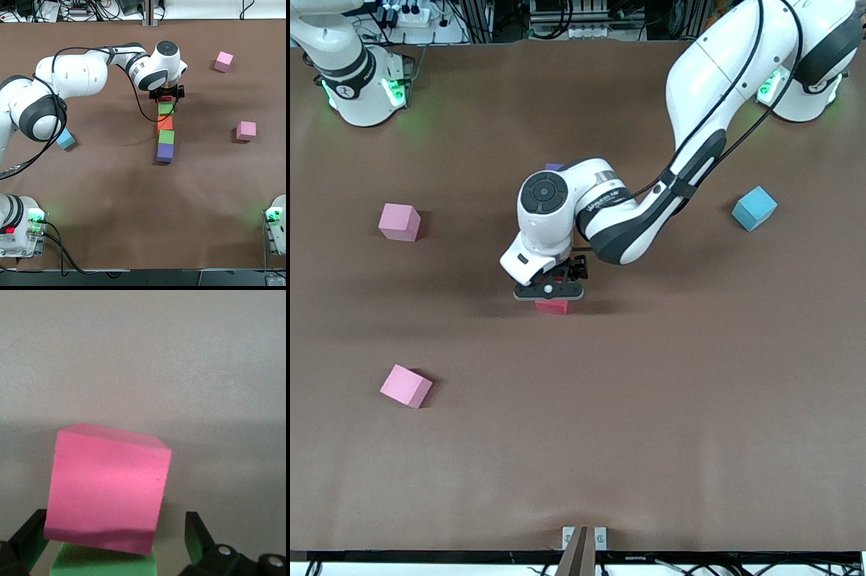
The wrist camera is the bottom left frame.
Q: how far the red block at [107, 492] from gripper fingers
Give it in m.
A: 0.060
